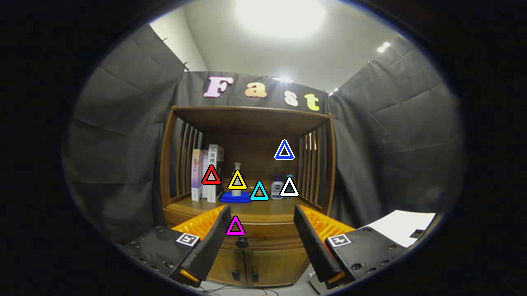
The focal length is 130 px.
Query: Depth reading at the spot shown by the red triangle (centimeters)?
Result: 48.6 centimetres.
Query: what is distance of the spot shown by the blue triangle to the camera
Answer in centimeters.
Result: 72.8 centimetres.
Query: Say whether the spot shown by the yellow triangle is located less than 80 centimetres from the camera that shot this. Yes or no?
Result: Yes.
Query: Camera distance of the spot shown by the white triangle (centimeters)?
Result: 61.8 centimetres.
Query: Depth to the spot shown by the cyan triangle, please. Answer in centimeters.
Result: 59.4 centimetres.
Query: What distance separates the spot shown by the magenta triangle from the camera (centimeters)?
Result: 31.8 centimetres.
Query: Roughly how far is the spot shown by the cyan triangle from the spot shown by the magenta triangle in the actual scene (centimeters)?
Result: 28.3 centimetres.
